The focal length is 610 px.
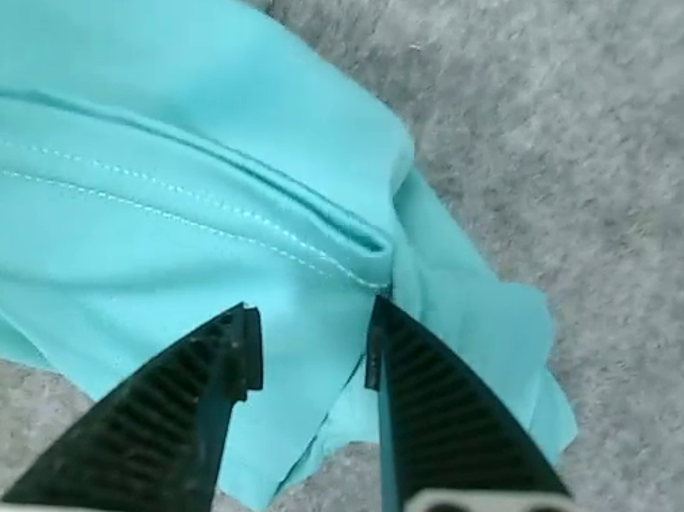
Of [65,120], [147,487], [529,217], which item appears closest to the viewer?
[147,487]

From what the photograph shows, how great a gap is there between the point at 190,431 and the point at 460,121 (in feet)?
0.384

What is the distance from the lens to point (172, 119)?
0.520ft

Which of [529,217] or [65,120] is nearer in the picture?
[65,120]

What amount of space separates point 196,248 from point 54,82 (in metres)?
0.057

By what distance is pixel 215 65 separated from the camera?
154 mm

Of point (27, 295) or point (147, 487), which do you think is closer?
point (147, 487)

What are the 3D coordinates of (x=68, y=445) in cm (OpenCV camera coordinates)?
(-4.0, 2.8, 8.8)

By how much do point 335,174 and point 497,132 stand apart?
4.9 centimetres

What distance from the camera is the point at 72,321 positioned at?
0.169 m

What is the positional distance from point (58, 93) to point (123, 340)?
0.069m

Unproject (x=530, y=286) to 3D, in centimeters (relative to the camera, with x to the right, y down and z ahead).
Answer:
(5.4, 0.9, 18.1)

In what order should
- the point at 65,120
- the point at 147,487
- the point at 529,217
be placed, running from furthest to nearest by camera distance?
the point at 529,217 > the point at 65,120 > the point at 147,487

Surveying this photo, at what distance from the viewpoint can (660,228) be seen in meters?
0.193

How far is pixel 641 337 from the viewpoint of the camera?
206 millimetres

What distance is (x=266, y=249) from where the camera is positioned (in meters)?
0.166

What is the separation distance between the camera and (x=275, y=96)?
158 millimetres

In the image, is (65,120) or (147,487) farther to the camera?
(65,120)

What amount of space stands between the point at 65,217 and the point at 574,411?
0.173 m

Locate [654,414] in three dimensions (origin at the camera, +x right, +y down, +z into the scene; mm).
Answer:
(106, 54, 218)

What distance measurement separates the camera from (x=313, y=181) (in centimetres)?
16.3

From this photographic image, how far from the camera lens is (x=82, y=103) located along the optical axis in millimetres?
156

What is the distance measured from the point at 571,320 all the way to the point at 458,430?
120 mm
